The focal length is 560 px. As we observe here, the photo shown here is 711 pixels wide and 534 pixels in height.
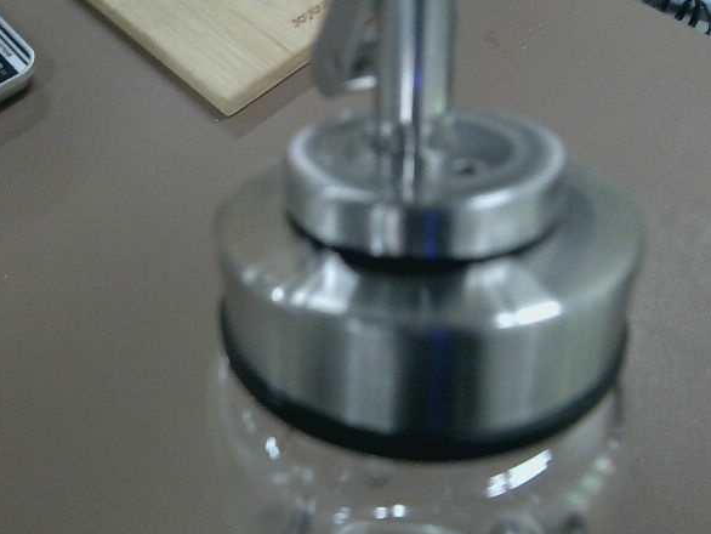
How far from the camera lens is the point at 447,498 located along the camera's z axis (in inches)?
10.59

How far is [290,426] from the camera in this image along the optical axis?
24.2 centimetres

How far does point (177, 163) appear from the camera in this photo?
37.8 cm

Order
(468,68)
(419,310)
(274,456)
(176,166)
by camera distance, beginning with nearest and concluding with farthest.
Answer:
(419,310)
(274,456)
(176,166)
(468,68)

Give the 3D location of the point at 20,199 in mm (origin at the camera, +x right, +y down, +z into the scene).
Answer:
(-220, -44, 364)

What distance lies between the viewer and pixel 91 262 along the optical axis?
1.118 ft

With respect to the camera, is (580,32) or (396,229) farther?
(580,32)

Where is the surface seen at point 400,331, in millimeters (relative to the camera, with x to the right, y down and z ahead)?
(19, 27, 229)

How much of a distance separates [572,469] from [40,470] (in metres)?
0.27

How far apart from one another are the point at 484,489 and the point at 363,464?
60 mm

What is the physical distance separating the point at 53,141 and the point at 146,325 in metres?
0.17

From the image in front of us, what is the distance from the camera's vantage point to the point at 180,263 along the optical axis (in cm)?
34.0

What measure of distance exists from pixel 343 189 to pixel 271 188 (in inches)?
3.47

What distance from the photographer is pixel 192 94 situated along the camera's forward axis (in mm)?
410

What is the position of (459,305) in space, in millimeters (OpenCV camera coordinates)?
(46, 17, 247)

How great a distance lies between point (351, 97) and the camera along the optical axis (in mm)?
407

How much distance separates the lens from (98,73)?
42.0 centimetres

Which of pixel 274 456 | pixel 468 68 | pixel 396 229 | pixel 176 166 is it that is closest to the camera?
pixel 396 229

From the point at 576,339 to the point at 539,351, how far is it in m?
0.04

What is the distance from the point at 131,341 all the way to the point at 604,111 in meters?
0.35

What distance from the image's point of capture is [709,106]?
0.40 m

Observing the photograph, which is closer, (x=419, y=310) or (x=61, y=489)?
(x=419, y=310)

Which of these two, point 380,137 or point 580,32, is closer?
point 380,137
